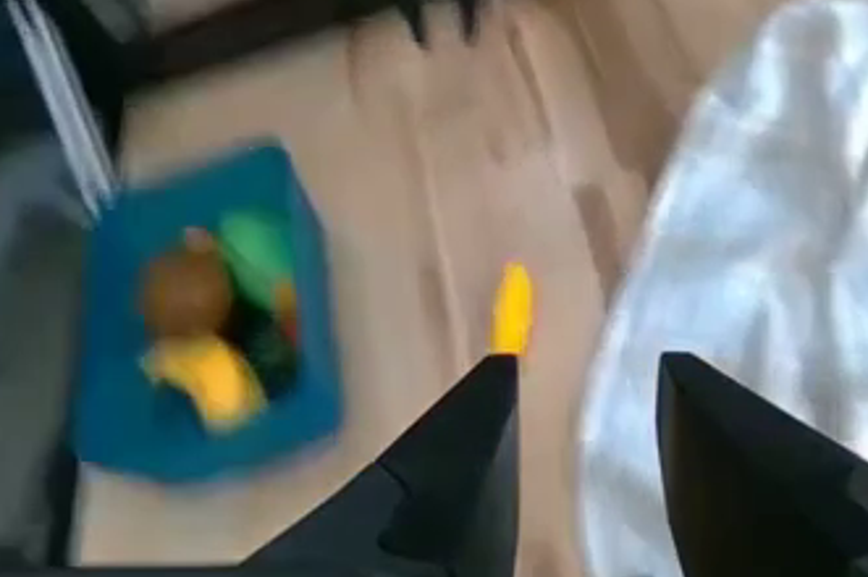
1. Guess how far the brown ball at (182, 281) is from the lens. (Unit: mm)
Around 463 mm.
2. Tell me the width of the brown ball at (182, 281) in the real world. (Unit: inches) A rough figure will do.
Approximately 2 in.
